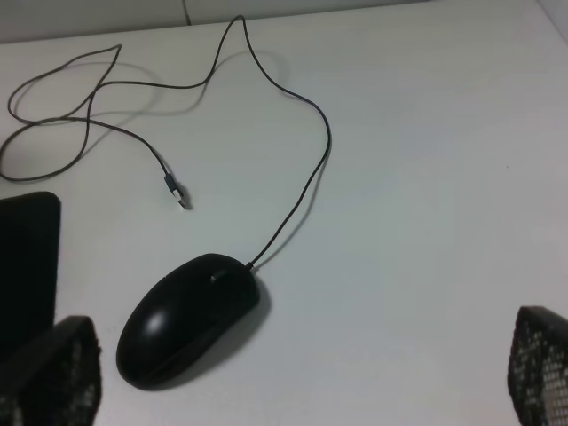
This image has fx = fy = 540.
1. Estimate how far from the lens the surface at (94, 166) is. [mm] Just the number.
512
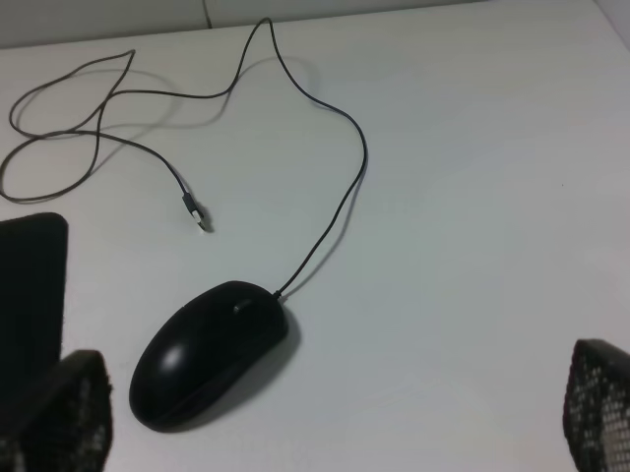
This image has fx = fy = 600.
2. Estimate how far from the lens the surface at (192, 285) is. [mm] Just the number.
444
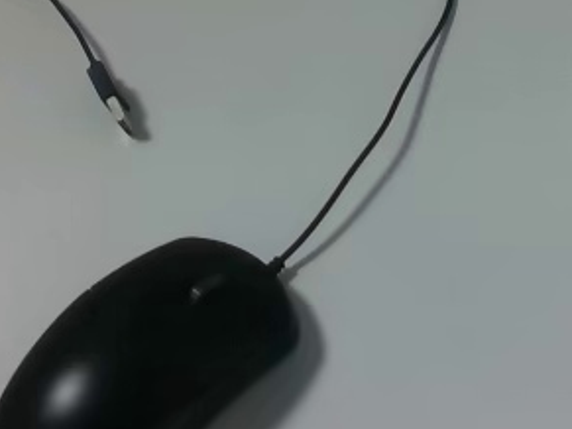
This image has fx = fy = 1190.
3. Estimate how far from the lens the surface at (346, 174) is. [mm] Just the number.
450
